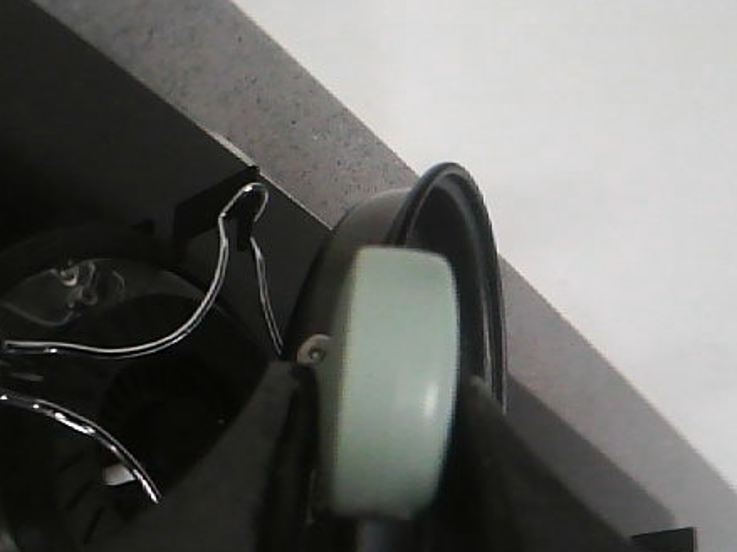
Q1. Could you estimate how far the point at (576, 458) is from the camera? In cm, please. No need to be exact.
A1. 66 cm.

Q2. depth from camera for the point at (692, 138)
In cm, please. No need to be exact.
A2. 52 cm.

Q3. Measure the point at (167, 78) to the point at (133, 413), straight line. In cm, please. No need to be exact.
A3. 19 cm.

